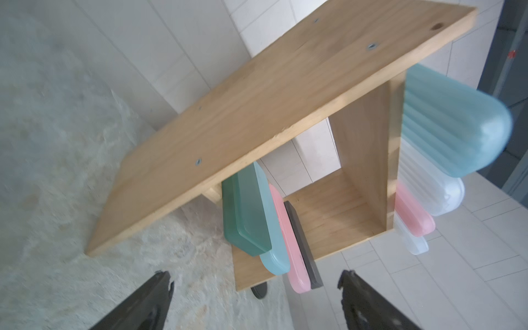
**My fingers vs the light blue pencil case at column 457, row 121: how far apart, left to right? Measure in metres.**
right 0.157 m

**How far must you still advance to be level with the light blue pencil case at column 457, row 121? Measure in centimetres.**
~8.3 cm

